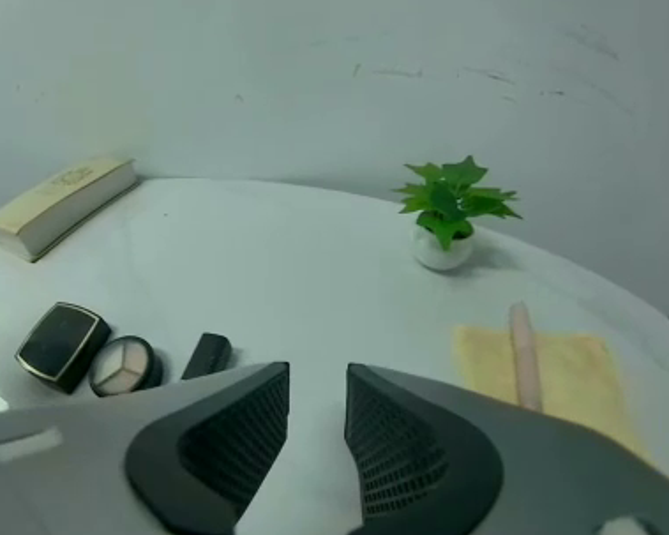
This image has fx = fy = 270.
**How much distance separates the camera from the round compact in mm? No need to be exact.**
149 mm

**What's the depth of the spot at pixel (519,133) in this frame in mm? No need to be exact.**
317 mm

